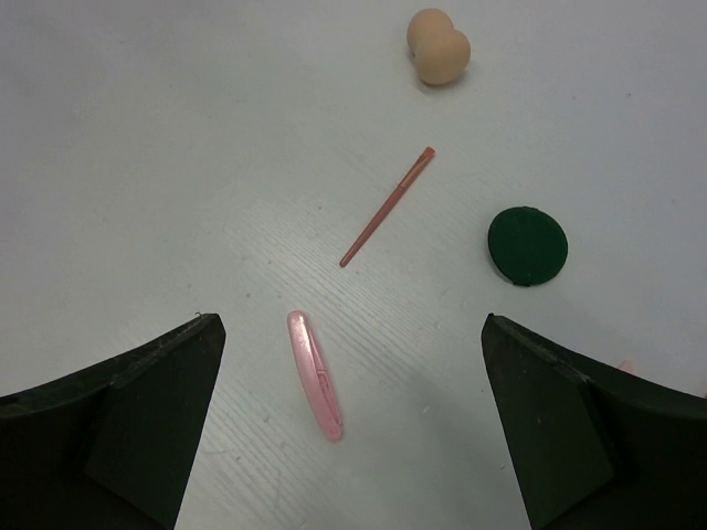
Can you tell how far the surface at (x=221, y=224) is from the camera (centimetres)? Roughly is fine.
Roughly 29 centimeters from the viewpoint.
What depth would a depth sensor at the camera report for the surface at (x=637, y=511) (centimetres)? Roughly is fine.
I'd estimate 7 centimeters.
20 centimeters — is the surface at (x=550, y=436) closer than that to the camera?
yes
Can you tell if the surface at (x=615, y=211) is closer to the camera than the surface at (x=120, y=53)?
yes
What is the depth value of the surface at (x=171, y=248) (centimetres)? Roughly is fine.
About 29 centimeters from the camera.
